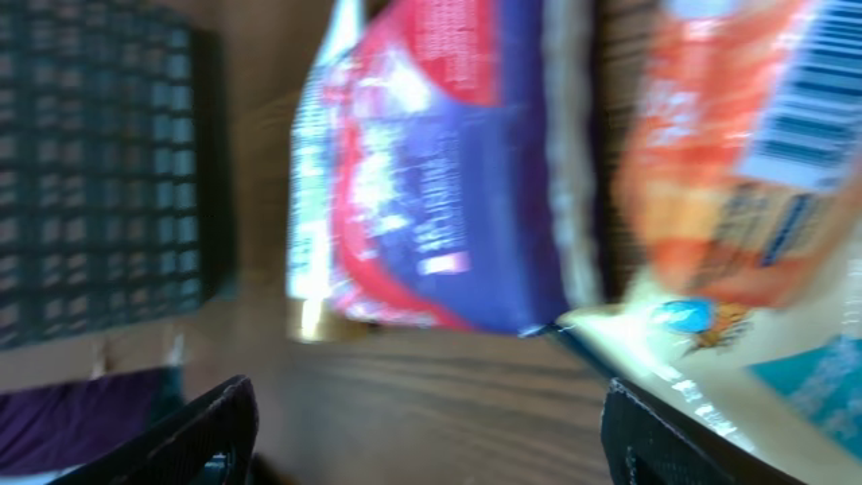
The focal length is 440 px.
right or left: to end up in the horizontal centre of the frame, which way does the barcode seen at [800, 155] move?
Left

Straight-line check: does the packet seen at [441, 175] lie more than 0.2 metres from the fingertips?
No

